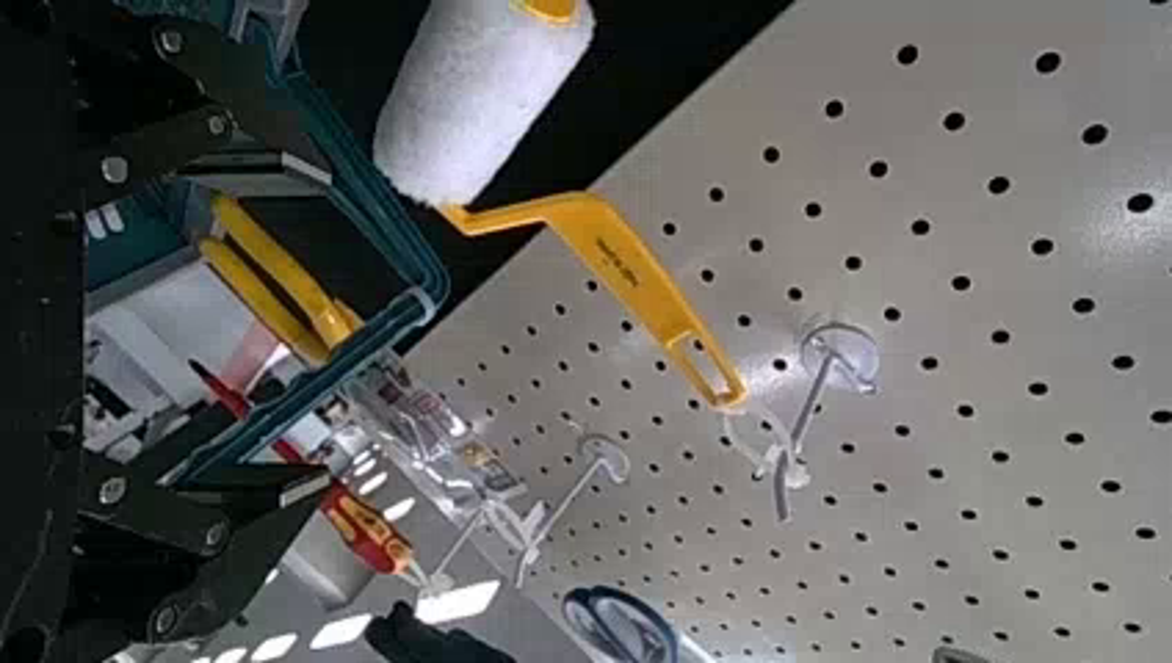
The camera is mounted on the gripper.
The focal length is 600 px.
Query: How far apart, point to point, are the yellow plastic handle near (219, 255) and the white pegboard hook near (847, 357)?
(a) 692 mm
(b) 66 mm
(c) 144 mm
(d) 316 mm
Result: d
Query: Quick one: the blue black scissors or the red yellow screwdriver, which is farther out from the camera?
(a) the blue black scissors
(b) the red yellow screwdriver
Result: b
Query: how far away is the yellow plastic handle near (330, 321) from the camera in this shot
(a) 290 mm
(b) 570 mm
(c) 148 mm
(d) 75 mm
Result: a
